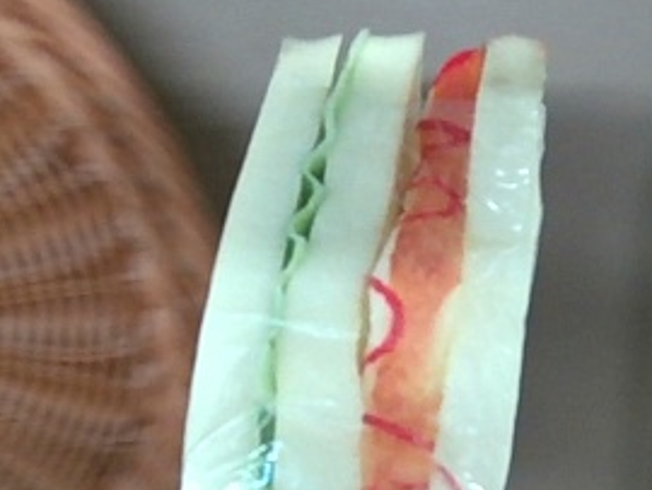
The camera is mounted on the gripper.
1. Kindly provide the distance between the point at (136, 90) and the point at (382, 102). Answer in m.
Estimated: 0.085 meters.
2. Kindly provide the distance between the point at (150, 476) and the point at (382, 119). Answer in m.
Estimated: 0.171 meters.
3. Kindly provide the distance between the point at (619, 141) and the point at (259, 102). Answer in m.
Estimated: 0.106 meters.
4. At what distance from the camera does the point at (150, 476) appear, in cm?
28.9 centimeters or so.
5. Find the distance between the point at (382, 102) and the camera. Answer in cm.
16.2 centimeters from the camera.
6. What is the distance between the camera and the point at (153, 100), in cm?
About 28.3 centimeters from the camera.
